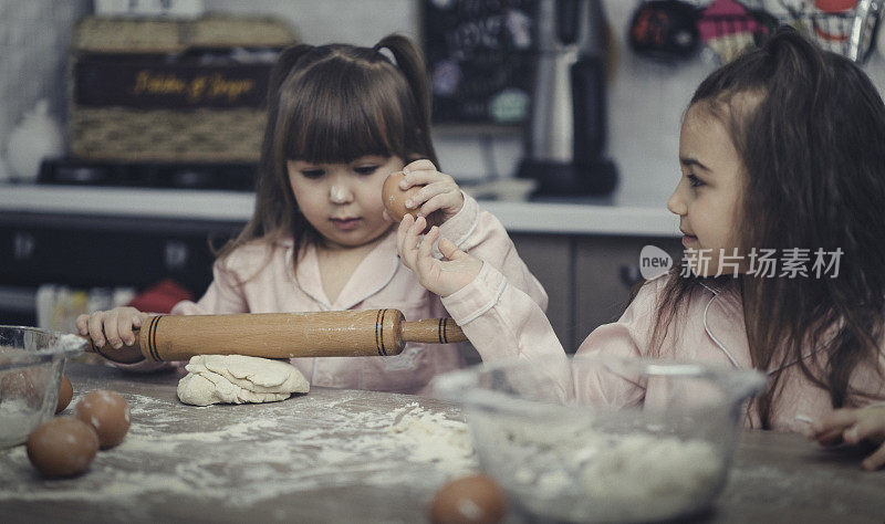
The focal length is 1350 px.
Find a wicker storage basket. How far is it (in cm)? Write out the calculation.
Position in the image: (172, 88)
Endpoints: (70, 102), (293, 42)
Apparent span = √((293 − 70)² + (102 − 42)²) = 231 px
Actual span ≈ 37.9 cm
Depth = focal length × actual span ÷ apparent span = 1350 × 37.9 ÷ 231 = 221.5 cm
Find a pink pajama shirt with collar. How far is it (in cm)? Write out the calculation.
Position in the image: (360, 292)
Endpoints: (127, 368), (539, 285)
Apparent span = √((539 − 127)² + (368 − 285)²) = 420 px
Actual span ≈ 47.5 cm
Depth = focal length × actual span ÷ apparent span = 1350 × 47.5 ÷ 420 = 152.7 cm
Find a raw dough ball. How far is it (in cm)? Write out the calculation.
Position in the image: (239, 380)
Endpoints: (178, 383), (305, 379)
Apparent span = √((305 − 178)² + (383 − 379)²) = 127 px
Actual span ≈ 11.5 cm
Depth = focal length × actual span ÷ apparent span = 1350 × 11.5 ÷ 127 = 122.2 cm
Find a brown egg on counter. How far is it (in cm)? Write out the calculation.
Position in the image: (62, 447)
Endpoints: (28, 452), (97, 441)
Apparent span = √((97 − 28)² + (452 − 441)²) = 70 px
Actual span ≈ 5.3 cm
Depth = focal length × actual span ÷ apparent span = 1350 × 5.3 ÷ 70 = 102.2 cm
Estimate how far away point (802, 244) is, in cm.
123.7
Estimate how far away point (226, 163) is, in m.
2.223
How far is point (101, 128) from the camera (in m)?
2.226
